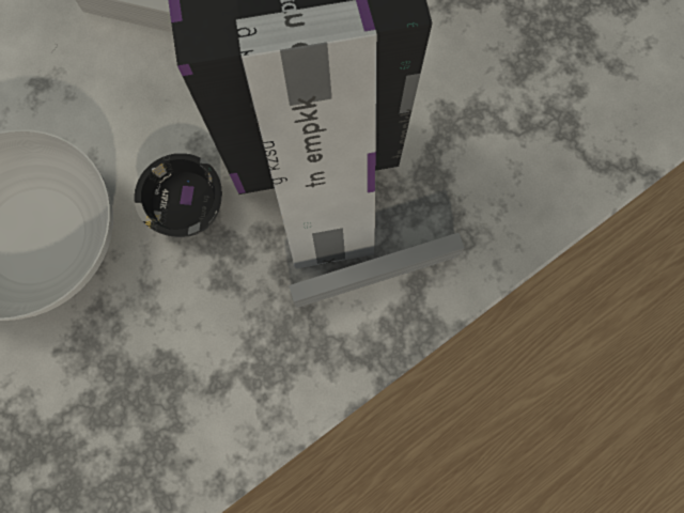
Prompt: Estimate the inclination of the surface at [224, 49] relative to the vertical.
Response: About 90°.

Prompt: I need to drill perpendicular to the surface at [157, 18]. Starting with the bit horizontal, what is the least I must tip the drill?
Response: About 0°.

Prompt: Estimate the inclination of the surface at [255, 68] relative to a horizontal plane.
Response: About 77°.

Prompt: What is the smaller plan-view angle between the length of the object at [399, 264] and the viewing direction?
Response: About 72°.

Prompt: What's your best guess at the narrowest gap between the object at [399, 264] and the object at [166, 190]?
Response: About 7 cm.

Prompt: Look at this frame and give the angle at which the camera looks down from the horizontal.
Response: About 76°.

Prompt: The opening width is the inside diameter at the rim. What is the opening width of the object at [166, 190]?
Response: About 5 cm.

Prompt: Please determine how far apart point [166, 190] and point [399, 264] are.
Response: About 16 cm.

